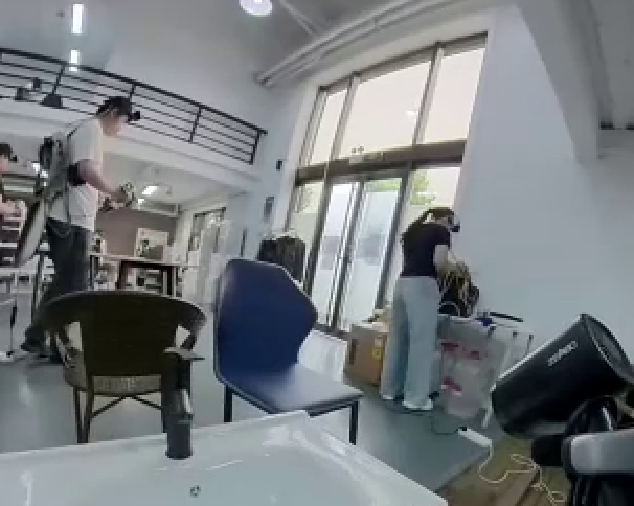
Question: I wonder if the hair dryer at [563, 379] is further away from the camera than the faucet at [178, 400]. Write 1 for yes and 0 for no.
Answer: 0

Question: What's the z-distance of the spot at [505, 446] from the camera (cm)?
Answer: 157.4

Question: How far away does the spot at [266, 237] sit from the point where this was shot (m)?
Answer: 5.410

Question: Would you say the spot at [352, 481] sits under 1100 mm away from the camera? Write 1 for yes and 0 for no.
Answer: 1

